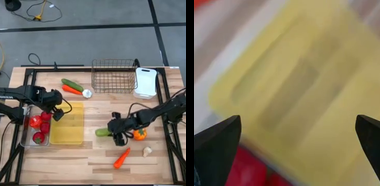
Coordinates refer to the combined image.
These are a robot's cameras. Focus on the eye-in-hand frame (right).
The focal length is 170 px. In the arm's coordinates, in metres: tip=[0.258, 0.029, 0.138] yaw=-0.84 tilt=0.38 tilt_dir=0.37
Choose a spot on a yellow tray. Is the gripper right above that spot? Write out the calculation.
Yellow tray: pixel (324, 77)
Going straight down, the gripper lands at: (277, 108)
Offset right in the image: about 0.071 m
Offset up in the image: about 0.046 m
Image right, in the arm's axes = (cos(yaw), sin(yaw)) = (cos(-0.84), sin(-0.84)) = (0.667, -0.745)
Image up, in the arm's axes = (-sin(yaw), cos(yaw)) = (0.745, 0.667)
Move = offset right * image right + offset up * image up = 0.071 * (0.667, -0.745) + 0.046 * (0.745, 0.667) = (0.082, -0.022) m
Target = tip + move = (0.258, 0.029) + (0.082, -0.022) = (0.340, 0.007) m
Distance to move = sqrt(0.082^2 + (-0.022)^2) = 0.085 m
Lined up (within 0.02 m)? 0.085 >= 0.02, so no
